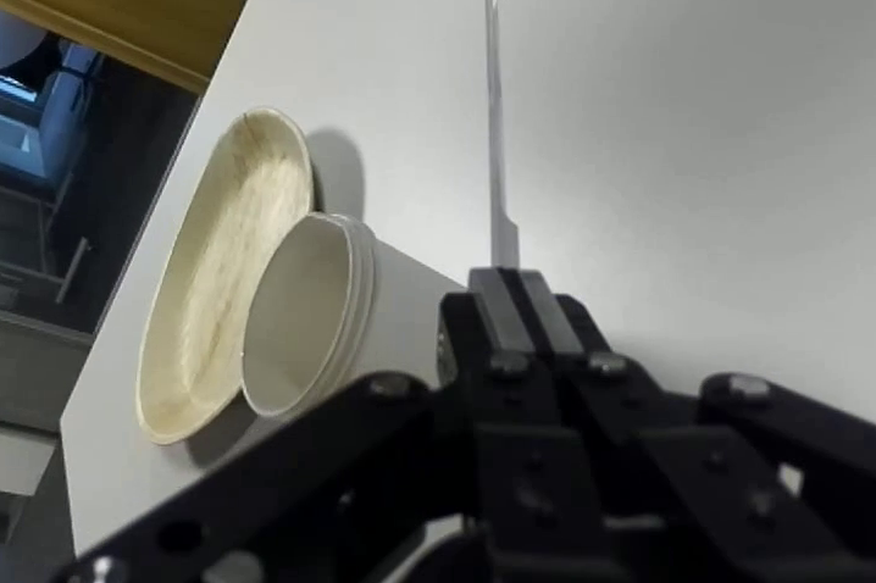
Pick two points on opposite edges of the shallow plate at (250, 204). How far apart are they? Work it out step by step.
True size: about 23.9 cm
Opposite edges: (156, 442), (286, 117)
Apparent size = sqrt((286 - 156)^2 + (442 - 117)^2) = 350 px
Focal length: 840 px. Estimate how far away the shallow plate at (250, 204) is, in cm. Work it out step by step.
Distance from the camera = focal length * true size / apparent size = 840 * 23.9 / 350 = 57.4 cm
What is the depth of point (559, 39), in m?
0.391
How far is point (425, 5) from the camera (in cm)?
52.0
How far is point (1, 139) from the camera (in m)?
4.813
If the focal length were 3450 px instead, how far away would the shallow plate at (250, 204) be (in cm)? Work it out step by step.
Distance from the camera = focal length * true size / apparent size = 3450 * 23.9 / 350 = 235.6 cm
